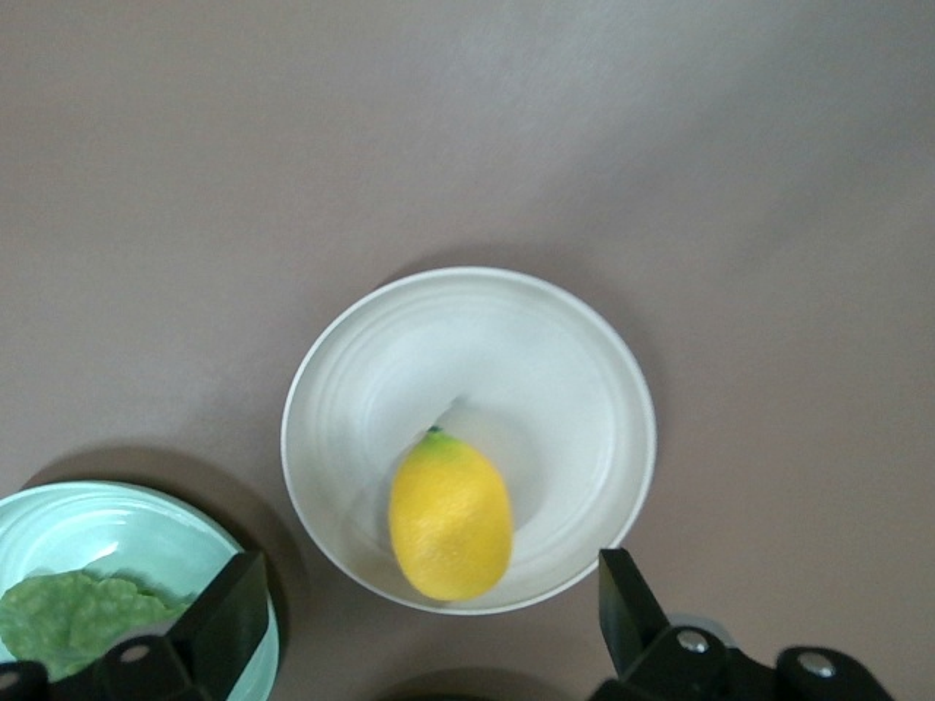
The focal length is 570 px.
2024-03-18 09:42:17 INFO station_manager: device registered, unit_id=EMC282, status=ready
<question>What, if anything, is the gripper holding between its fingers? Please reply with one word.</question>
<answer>Nothing</answer>
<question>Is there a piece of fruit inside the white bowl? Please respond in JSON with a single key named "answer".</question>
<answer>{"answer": "yes"}</answer>
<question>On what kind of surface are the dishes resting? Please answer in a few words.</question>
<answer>A plain, greyish-brown surface</answer>
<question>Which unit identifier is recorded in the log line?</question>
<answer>The recorded unit identifier is EMC282.</answer>
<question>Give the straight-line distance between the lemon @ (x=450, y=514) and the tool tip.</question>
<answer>about 11.0 cm</answer>
